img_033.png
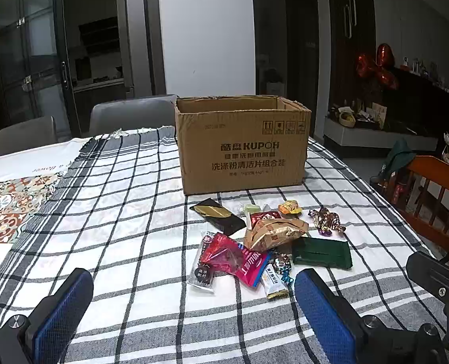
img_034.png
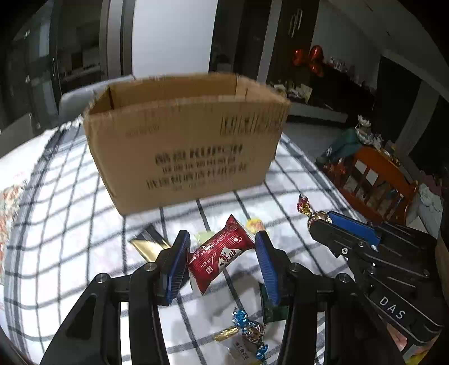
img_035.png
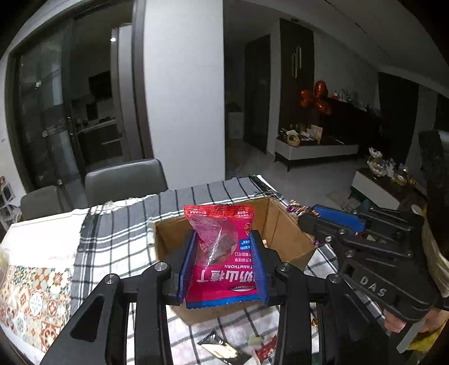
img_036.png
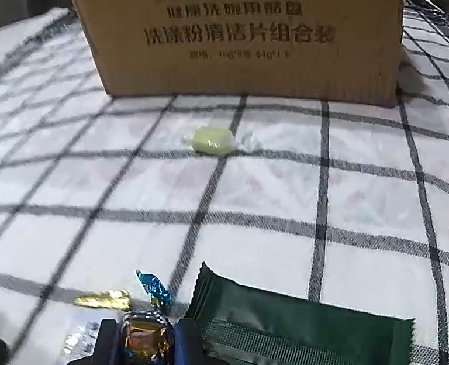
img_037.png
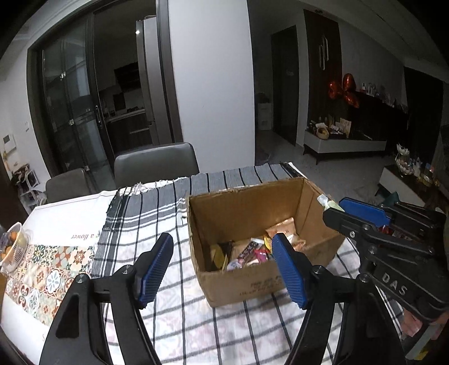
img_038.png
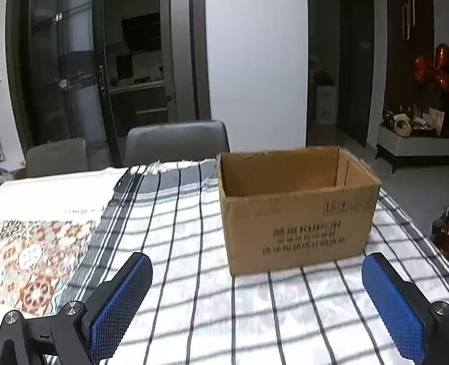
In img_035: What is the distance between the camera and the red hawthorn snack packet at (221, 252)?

approx. 10.7 cm

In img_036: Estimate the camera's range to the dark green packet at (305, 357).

approx. 12.2 cm

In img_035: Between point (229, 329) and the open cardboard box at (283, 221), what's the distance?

approx. 23.5 cm

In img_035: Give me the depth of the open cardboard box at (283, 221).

approx. 31.4 cm

